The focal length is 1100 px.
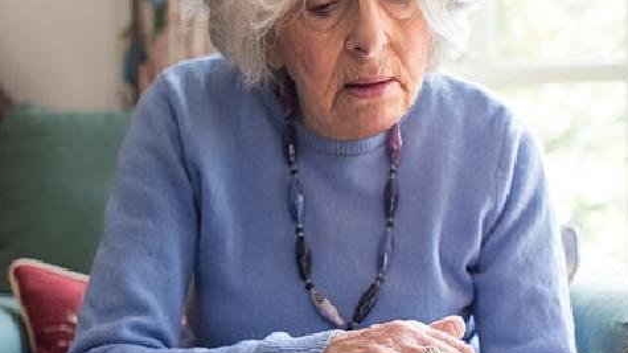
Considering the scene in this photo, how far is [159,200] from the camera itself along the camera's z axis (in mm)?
1375

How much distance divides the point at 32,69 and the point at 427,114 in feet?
4.42

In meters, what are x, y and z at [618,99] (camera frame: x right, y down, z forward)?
(0.64, -0.16, 2.36)

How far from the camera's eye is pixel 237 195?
56.5 inches

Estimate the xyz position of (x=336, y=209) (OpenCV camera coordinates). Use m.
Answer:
(0.03, 0.04, 1.43)

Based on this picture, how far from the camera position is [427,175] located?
144 cm

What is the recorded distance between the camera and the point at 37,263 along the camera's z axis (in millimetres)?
1739

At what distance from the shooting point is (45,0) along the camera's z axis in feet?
8.37

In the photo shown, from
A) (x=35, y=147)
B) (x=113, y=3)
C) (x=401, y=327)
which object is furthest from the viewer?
(x=113, y=3)

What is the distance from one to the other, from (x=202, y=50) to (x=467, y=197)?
0.98 meters

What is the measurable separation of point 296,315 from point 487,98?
0.40 meters

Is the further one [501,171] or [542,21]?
[542,21]

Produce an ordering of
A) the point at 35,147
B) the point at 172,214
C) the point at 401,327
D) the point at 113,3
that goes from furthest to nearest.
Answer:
the point at 113,3, the point at 35,147, the point at 172,214, the point at 401,327

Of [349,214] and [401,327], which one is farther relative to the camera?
[349,214]

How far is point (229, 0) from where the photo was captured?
1.43 metres

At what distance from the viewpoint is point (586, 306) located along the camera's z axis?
1.51 meters

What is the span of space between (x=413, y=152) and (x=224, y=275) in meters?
0.30

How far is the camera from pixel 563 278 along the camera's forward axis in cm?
142

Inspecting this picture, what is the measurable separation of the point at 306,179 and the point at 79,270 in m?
0.71

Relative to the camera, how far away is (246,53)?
1.43m

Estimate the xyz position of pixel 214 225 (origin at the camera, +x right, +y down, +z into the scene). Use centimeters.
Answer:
(-13, 6, 141)

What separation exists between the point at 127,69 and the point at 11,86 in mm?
376
